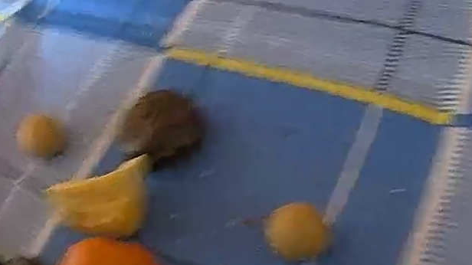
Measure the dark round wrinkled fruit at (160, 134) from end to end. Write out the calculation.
Physical span: about 3.6 cm
Endpoints: (151, 160), (176, 92)
Span in the image = sqrt((176 - 151)^2 + (160 - 92)^2) = 72 px
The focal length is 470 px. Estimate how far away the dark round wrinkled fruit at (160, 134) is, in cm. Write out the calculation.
Depth = focal length * physical span / span in the image = 470 * 3.6 / 72 = 23.5 cm
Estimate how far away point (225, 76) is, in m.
0.253
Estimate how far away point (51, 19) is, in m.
0.323
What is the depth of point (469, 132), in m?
0.202
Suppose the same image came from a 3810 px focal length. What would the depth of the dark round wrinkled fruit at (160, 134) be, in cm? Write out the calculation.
Depth = focal length * physical span / span in the image = 3810 * 3.6 / 72 = 190.5 cm
